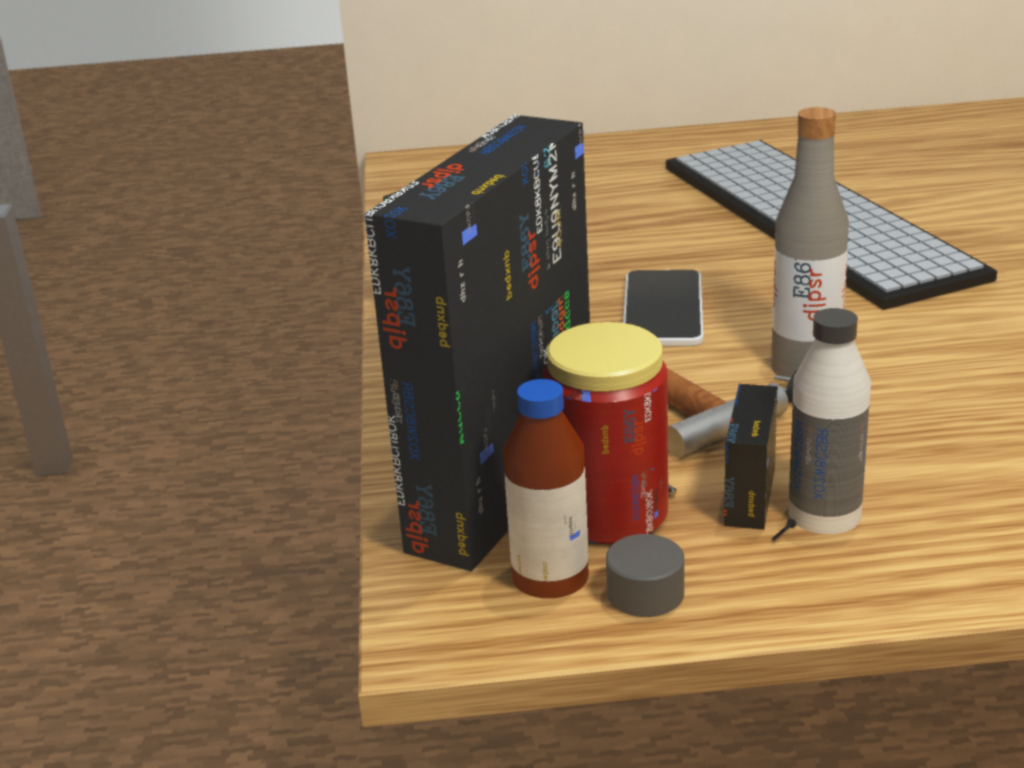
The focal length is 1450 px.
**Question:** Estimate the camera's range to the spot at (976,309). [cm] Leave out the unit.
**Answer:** 135.1

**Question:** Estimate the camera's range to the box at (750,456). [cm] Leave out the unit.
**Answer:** 103.3

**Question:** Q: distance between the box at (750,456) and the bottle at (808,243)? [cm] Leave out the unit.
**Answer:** 23.8

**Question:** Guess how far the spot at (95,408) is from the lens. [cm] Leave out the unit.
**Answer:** 311.7

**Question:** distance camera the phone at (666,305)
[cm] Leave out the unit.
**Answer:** 137.8

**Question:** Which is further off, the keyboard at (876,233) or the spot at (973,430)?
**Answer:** keyboard at (876,233)

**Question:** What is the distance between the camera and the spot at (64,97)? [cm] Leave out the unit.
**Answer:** 513.9

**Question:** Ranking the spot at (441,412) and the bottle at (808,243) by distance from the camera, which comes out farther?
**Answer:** bottle at (808,243)

